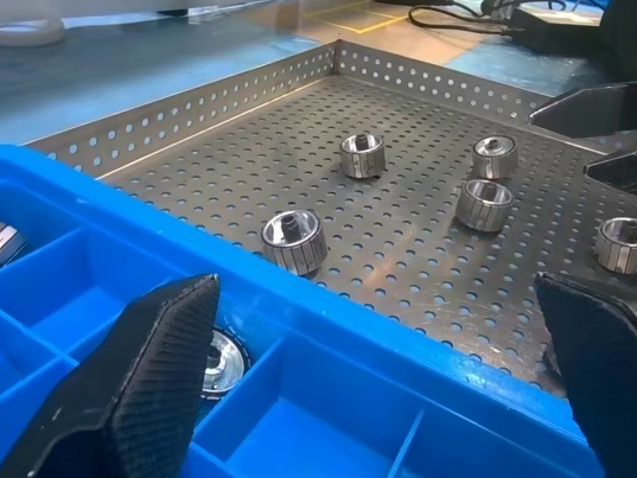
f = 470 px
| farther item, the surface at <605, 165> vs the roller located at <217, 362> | The surface at <605, 165>. |
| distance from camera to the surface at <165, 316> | 0.077 metres. |
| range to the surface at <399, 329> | 0.160 metres. |
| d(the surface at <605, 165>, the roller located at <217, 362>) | 0.198 metres. |
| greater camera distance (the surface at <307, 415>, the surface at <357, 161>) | The surface at <357, 161>. |
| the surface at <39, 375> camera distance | 0.151 metres. |
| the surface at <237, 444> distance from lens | 0.172 metres. |
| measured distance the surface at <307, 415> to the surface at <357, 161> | 0.214 metres. |
